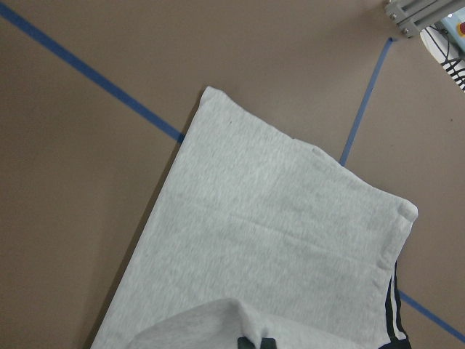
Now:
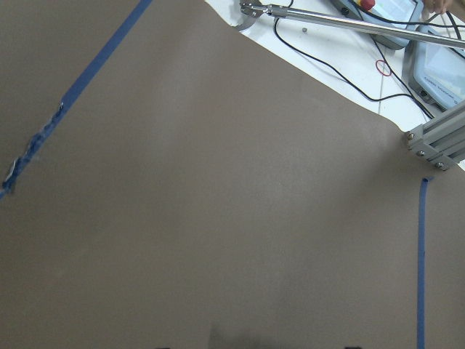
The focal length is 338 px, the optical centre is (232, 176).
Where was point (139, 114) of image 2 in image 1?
out of view
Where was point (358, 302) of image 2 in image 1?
[313, 97]
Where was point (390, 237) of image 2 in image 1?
[349, 67]
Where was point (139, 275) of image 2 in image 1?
[161, 21]
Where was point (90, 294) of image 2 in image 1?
[127, 19]
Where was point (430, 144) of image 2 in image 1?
[402, 7]
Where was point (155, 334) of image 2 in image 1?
[168, 59]
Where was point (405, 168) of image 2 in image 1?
[377, 25]
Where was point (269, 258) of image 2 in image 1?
[255, 45]
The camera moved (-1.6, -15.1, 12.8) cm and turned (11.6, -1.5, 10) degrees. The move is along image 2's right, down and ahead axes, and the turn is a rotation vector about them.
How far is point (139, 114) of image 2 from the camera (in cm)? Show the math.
Match in image 1: out of view, so can't triangulate
Depth ≈ 31.4 cm
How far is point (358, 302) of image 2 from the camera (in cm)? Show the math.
Match in image 1: (313, 97)
Lens distortion: small
Without the rotation = (313, 97) rotated by (-11.6, 1.5, -10) degrees = (311, 153)
Shift in y = 153 − 302 = -149 px
Pixels from centre = 153 − 176 = -23 px
Depth = (focal length × move down − pixels from centre × move ahead) ÷ shift = (338 × (-15.1) − (-23) × 12.8) ÷ (-149) = (-5103.8 − (-294.4)) ÷ (-149) = -4809.4 ÷ (-149) = 32.3 cm
